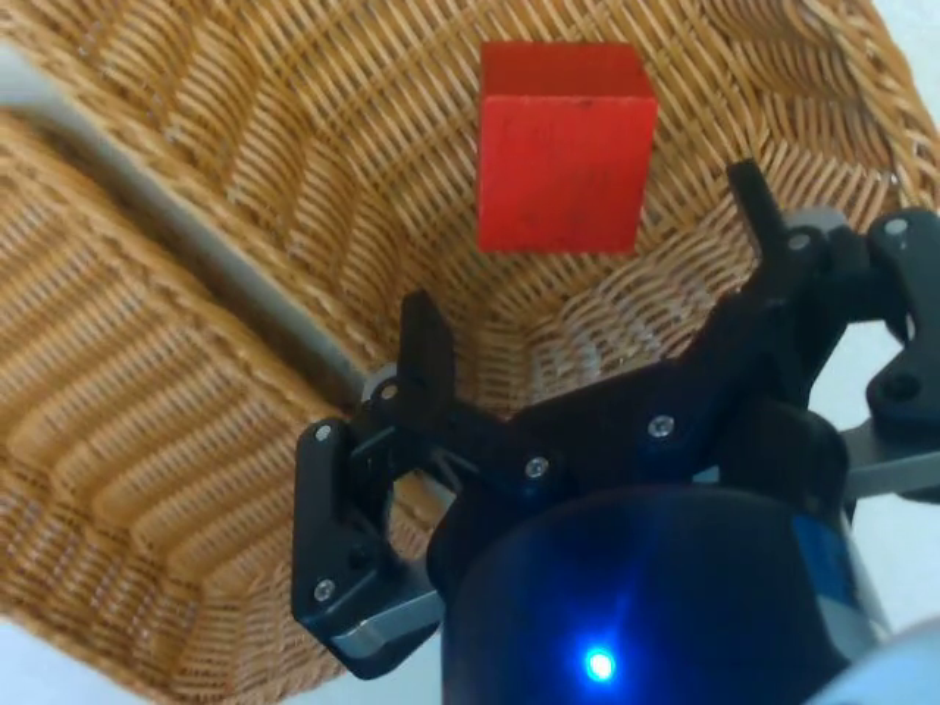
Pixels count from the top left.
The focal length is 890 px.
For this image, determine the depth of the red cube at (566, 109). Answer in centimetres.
25.5 centimetres.
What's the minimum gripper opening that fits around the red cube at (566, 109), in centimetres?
5.1 centimetres.
